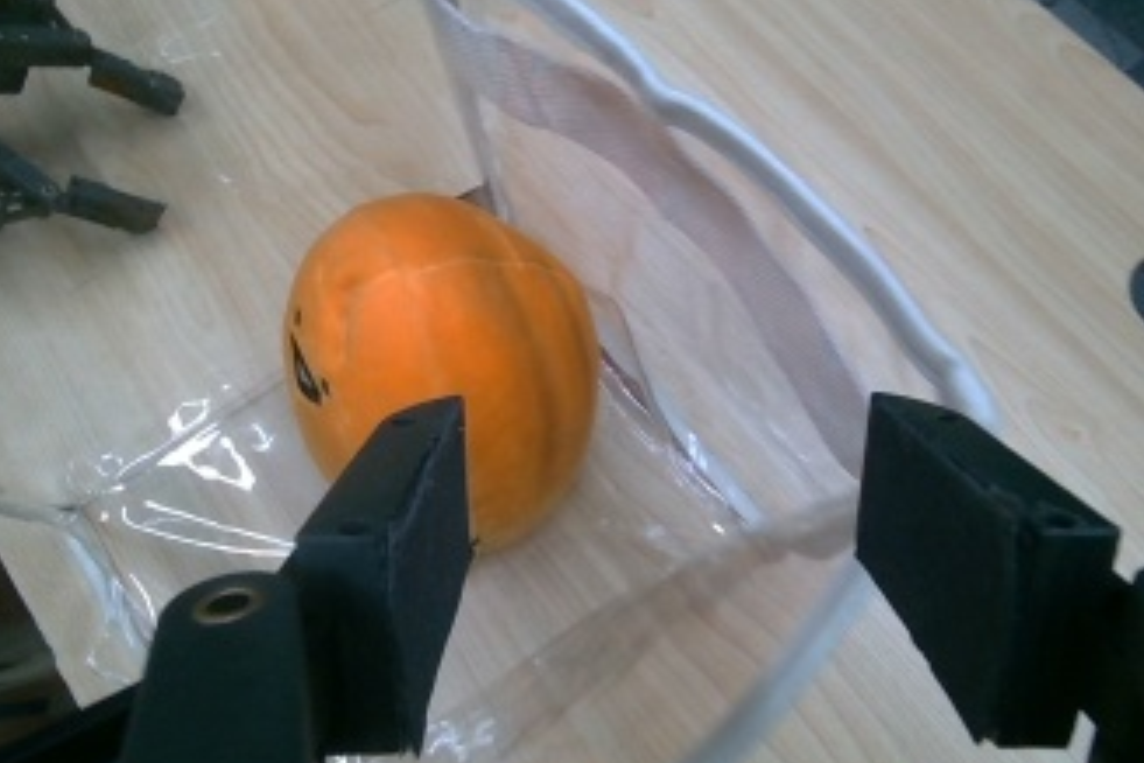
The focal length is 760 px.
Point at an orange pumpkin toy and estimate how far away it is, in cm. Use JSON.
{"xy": [439, 358], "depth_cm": 22.9}
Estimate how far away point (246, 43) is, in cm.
42.1
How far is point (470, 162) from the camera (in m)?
0.397
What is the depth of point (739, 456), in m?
0.349
